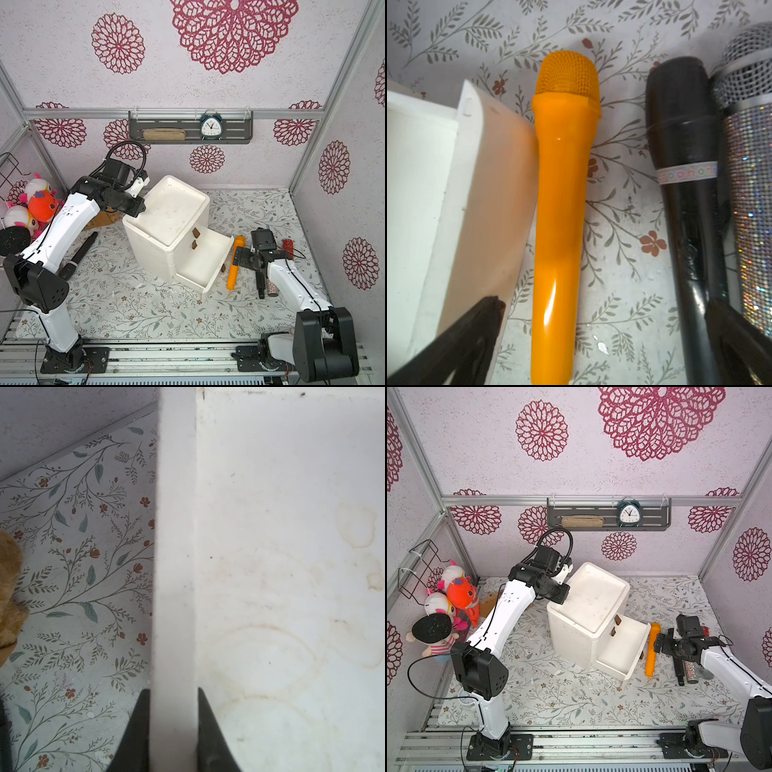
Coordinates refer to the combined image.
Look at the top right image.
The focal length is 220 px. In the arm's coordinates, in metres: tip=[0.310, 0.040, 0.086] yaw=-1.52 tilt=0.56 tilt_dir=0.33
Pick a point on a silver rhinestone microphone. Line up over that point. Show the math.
Silver rhinestone microphone: at (771, 200)
Going straight down, the gripper lands at: (620, 264)
Offset right in the image ≈ 0.092 m
Offset up in the image ≈ 0.046 m
Image right, in the arm's axes = (cos(yaw), sin(yaw)) = (cos(-1.52), sin(-1.52)) = (0.051, -0.999)
Image up, in the arm's axes = (-sin(yaw), cos(yaw)) = (0.999, 0.051)
Move = offset right · image right + offset up · image up = 0.092 · (0.051, -0.999) + 0.046 · (0.999, 0.051) = (0.051, -0.090) m
New position = tip + move = (0.310, 0.040) + (0.051, -0.090) = (0.361, -0.050) m
Length of the move = √(0.051² + (-0.090)²) = 0.103 m
Lined up already (within 0.02 m)? 0.103 ≥ 0.02, so no
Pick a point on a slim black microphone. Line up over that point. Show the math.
Slim black microphone: at (684, 133)
Going straight down, the gripper lands at: (620, 264)
Offset right in the image ≈ 0.042 m
Offset up in the image ≈ 0.084 m
Image right, in the arm's axes = (cos(yaw), sin(yaw)) = (cos(-1.52), sin(-1.52)) = (0.051, -0.999)
Image up, in the arm's axes = (-sin(yaw), cos(yaw)) = (0.999, 0.051)
Move = offset right · image right + offset up · image up = 0.042 · (0.051, -0.999) + 0.084 · (0.999, 0.051) = (0.086, -0.038) m
New position = tip + move = (0.310, 0.040) + (0.086, -0.038) = (0.396, 0.002) m
Length of the move = √(0.086² + (-0.038)²) = 0.094 m
Lined up already (within 0.02 m)? 0.094 ≥ 0.02, so no
